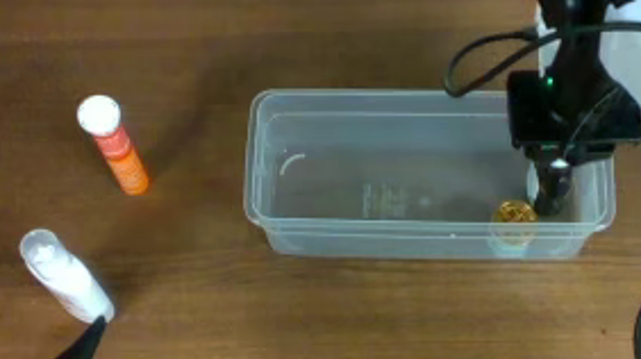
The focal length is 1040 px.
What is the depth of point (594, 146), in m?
0.821
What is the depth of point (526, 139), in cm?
79.7
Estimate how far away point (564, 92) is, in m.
0.759
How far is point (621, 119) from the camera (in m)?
0.808
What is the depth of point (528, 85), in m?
0.816
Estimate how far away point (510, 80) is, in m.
0.817
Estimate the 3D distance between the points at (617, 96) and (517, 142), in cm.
8.7
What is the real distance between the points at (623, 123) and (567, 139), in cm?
4.8
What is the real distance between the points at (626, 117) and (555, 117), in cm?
6.1
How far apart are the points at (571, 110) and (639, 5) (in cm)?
16.1
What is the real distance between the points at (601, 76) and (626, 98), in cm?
10.4
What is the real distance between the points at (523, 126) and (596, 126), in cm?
5.5
